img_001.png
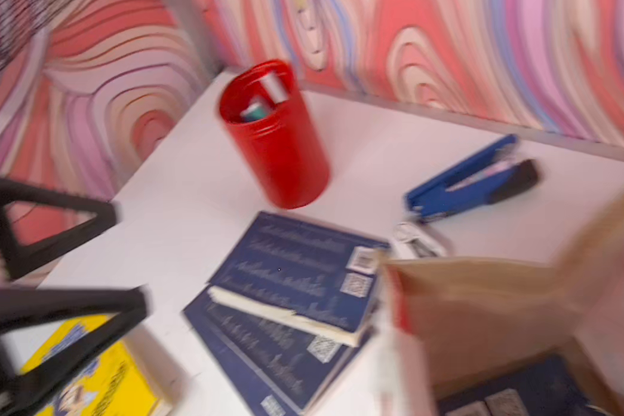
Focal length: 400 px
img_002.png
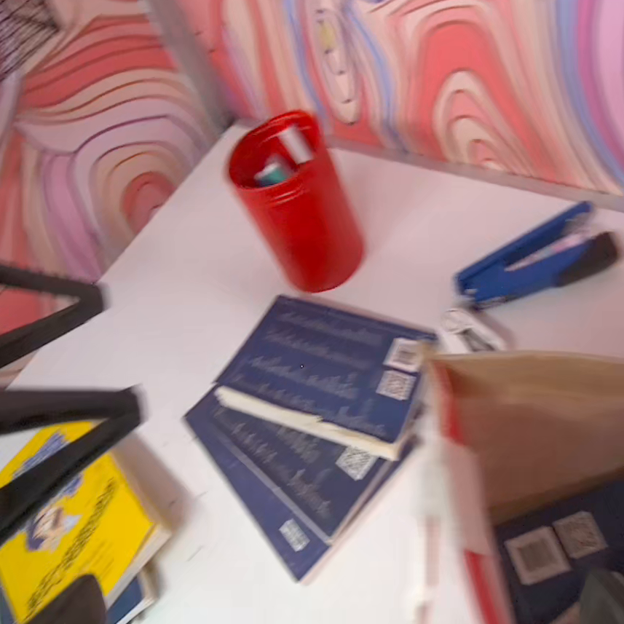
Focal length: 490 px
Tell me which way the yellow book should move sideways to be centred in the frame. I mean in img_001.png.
right
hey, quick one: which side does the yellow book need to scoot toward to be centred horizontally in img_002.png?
right
